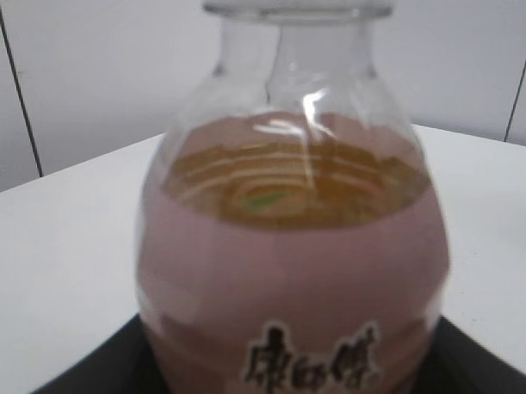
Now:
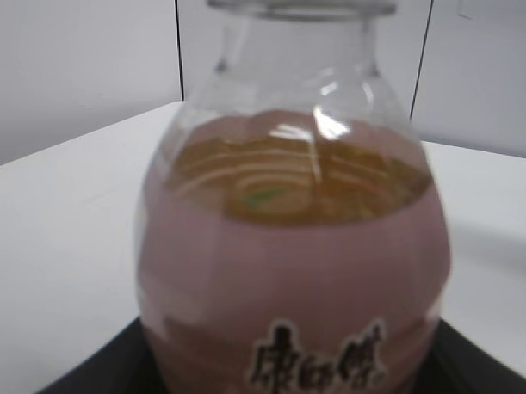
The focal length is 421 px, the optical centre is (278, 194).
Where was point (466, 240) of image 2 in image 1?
out of view
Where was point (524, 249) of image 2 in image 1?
out of view
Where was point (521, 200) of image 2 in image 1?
out of view
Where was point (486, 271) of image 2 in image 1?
out of view
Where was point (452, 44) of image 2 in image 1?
out of view
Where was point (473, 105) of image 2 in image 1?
out of view
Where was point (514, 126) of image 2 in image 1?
out of view
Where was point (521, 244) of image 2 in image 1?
out of view
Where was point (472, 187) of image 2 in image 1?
out of view
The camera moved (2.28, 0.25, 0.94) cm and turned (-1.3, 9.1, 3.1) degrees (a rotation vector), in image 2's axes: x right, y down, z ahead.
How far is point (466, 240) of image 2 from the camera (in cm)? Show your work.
Match in image 1: out of view, so can't triangulate
Depth ~ 33.5 cm
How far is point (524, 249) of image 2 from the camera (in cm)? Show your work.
Match in image 1: out of view, so can't triangulate
Depth ~ 33.6 cm
